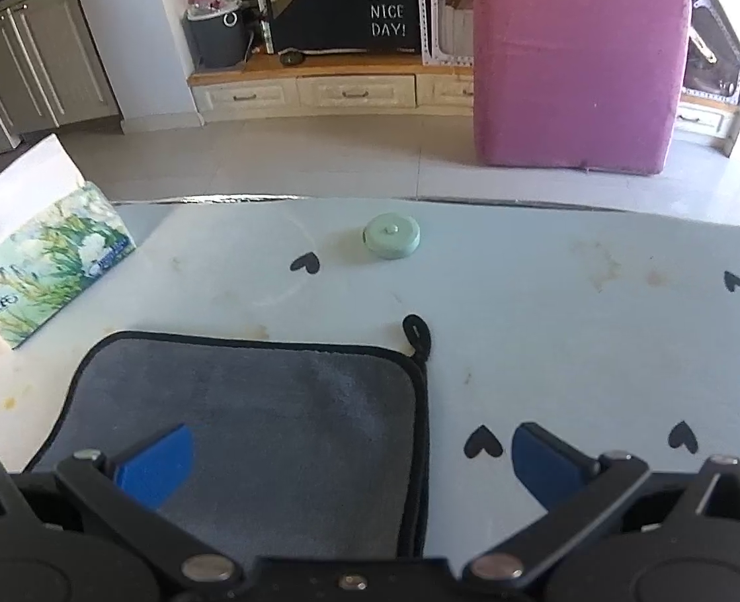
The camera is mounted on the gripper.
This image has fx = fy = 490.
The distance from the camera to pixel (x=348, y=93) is 1.877 metres.
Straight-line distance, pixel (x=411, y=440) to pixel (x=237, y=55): 2.037 metres.
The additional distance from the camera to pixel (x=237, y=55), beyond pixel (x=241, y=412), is 1.543 metres.
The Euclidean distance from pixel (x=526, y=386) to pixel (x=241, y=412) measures 0.211 metres.
